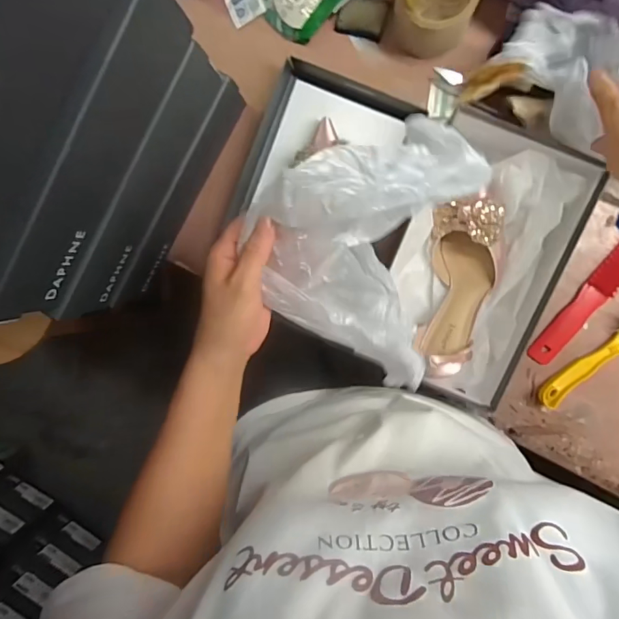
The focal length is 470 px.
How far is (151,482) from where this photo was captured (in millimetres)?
370

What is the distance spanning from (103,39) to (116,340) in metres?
1.191

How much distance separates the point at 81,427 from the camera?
143.7cm

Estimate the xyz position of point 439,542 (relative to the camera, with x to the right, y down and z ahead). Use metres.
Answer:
(0.073, 0.132, 0.267)

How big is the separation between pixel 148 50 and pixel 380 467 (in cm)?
37.6

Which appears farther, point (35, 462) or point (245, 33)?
point (35, 462)

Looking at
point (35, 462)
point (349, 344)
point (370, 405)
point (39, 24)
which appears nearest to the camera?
point (39, 24)

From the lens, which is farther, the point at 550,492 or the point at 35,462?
the point at 35,462

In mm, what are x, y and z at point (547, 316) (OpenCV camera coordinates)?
(301, 9, 600)

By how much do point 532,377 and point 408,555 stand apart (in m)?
0.418

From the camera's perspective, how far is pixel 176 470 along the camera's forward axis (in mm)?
376

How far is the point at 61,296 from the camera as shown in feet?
1.507

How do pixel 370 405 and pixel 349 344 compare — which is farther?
pixel 370 405

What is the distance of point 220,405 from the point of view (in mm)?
393

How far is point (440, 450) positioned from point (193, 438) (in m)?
0.198

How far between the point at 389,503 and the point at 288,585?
0.272ft

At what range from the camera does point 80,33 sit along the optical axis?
1.031 feet

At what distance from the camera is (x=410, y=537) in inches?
10.81

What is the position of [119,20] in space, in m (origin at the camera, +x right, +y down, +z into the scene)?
(-0.134, -0.204, 0.334)

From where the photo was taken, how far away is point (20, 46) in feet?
0.929

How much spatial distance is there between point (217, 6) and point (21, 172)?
0.412 meters

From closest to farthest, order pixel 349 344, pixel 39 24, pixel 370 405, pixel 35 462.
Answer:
pixel 39 24
pixel 349 344
pixel 370 405
pixel 35 462

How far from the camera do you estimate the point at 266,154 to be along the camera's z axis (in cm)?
62.8
